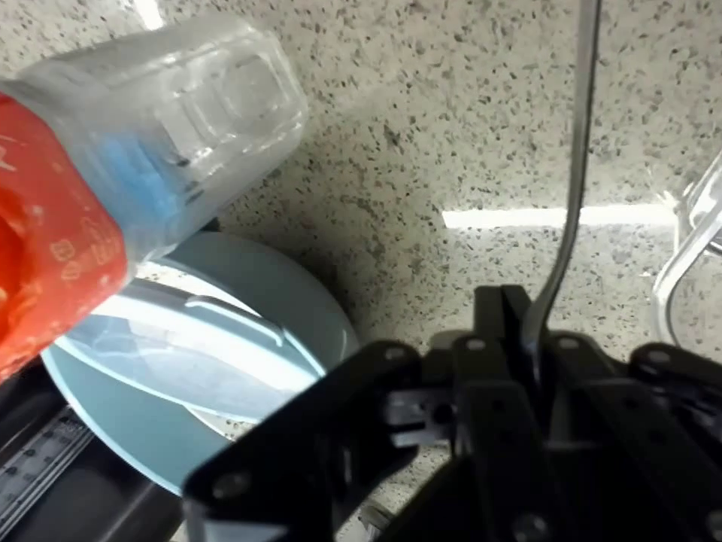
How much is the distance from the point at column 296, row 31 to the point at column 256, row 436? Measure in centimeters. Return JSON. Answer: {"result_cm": 24.1}
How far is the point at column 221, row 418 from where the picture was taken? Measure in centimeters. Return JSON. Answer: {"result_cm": 41.7}
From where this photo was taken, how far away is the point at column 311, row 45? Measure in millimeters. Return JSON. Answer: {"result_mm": 286}
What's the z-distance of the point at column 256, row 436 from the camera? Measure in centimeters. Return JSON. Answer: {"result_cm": 9.8}
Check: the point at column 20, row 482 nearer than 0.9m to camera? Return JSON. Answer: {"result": true}
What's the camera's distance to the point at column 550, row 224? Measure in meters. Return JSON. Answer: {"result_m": 0.287}
